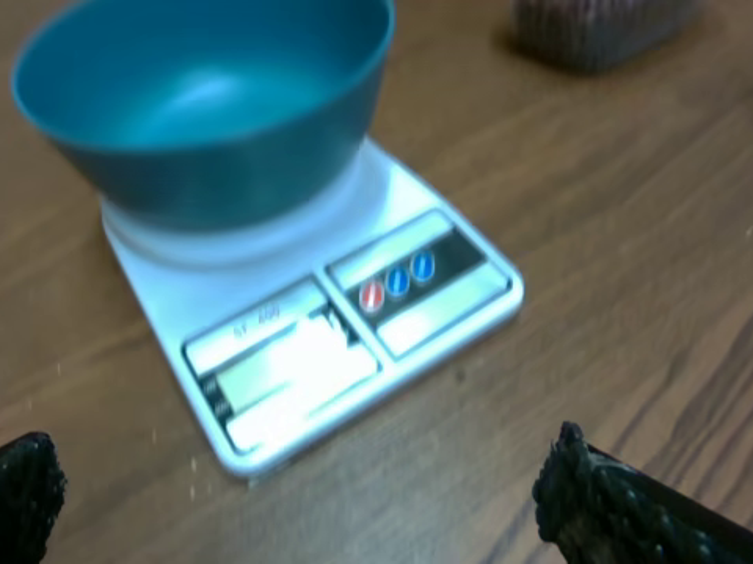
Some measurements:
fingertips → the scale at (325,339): 12.4 centimeters
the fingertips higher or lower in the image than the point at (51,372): lower
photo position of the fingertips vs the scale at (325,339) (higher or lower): lower
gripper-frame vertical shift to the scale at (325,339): down: 4.6 centimeters
